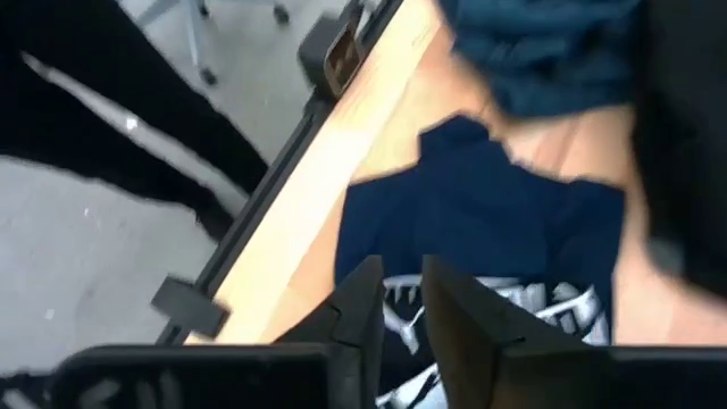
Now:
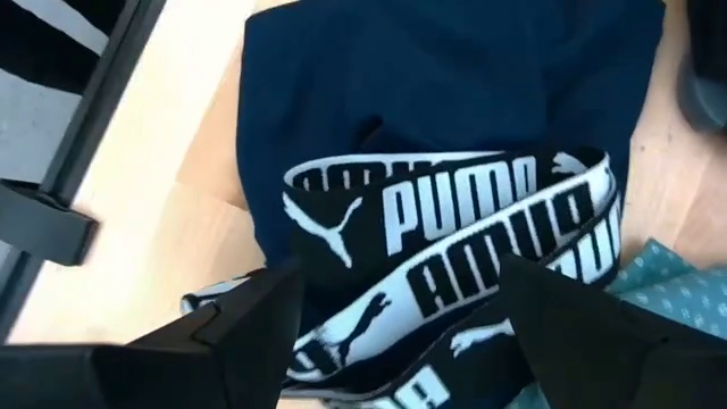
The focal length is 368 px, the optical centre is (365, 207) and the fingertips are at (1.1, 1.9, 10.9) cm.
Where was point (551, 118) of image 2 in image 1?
[551, 260]
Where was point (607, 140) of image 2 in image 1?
[592, 275]
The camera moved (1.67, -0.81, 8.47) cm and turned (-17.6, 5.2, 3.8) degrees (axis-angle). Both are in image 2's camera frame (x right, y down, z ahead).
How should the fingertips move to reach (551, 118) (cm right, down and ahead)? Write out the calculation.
In image 1: (551, 260)
Lens distortion: small
Corrected for the turn = (551, 260) rotated by (17.6, -5.2, -3.8) degrees = (511, 135)
Shift in x = 511 - 551 = -40 px
Pixels from centre = 511 - 365 = 146 px
Depth = (focal length * move right - pixels from centre * move ahead) / shift = (368 * 1.67 - 146 * 8.47) / (-40) = (614.56 - 1236.62) / (-40) = -622.06 / (-40) = 15.6 cm
Right of the camera = (x - centre x) * depth / focal length = (551 - 365) * 15.6 / 368 = 7.9 cm
Down from the camera = (y - centre y) * depth / focal length = (118 - 207) * 15.6 / 368 = -3.8 cm
From the fingertips = (right, down, depth) - fingertips = (7.9, -3.8, 15.6) - (1.1, 1.9, 10.9) = (6.8, -5.7, 4.7) cm
Would the fingertips close on that exact spot? no
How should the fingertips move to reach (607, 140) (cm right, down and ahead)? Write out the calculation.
In image 1: (592, 275)
Lens distortion: small
Corrected for the turn = (592, 275) rotated by (17.6, -5.2, -3.8) degrees = (548, 147)
Shift in x = 548 - 607 = -59 px
Pixels from centre = 548 - 365 = 183 px
Depth = (focal length * move right - pixels from centre * move ahead) / shift = (368 * 1.67 - 183 * 8.47) / (-59) = (614.56 - 1550.01) / (-59) = -935.45 / (-59) = 15.9 cm
Right of the camera = (x - centre x) * depth / focal length = (607 - 365) * 15.9 / 368 = 10.5 cm
Down from the camera = (y - centre y) * depth / focal length = (140 - 207) * 15.9 / 368 = -2.9 cm
From the fingertips = (right, down, depth) - fingertips = (10.5, -2.9, 15.9) - (1.1, 1.9, 10.9) = (9.4, -4.8, 5.0) cm
Would the fingertips close on that exact spot? no
